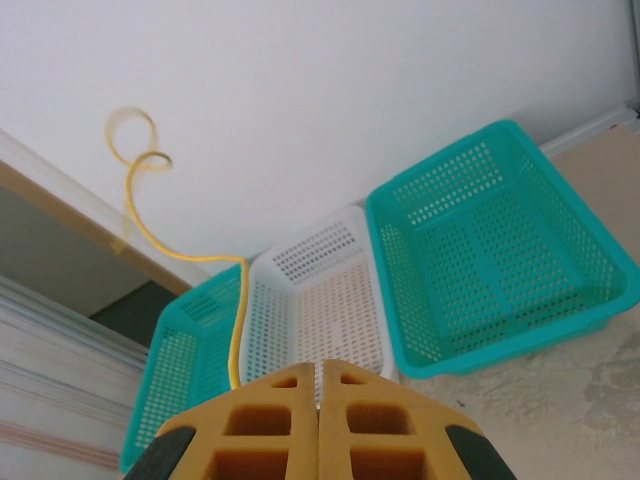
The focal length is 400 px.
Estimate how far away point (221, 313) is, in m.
0.892
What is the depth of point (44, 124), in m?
0.672
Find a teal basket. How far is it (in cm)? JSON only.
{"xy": [498, 265], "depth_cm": 57.4}
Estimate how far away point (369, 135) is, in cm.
68.8
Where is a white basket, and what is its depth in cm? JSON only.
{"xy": [314, 310], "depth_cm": 74.5}
